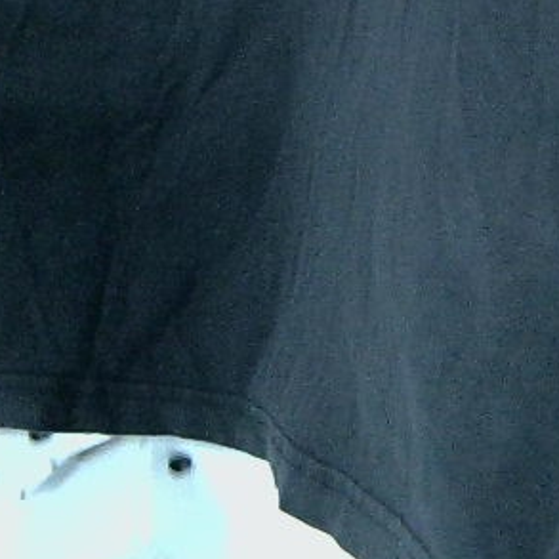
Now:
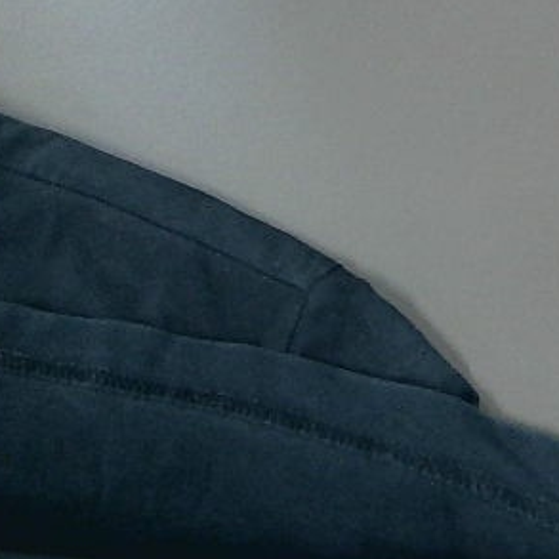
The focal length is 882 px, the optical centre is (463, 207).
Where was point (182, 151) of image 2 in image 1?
out of view
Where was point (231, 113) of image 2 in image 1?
out of view
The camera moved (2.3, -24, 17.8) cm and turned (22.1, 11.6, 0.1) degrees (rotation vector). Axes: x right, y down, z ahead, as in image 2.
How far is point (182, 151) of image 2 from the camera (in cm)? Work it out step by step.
Same point in image 1: out of view, so can't triangulate
Estimated depth ≈ 29.2 cm
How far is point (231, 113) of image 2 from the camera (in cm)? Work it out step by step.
Same point in image 1: out of view, so can't triangulate
Estimated depth ≈ 29.5 cm
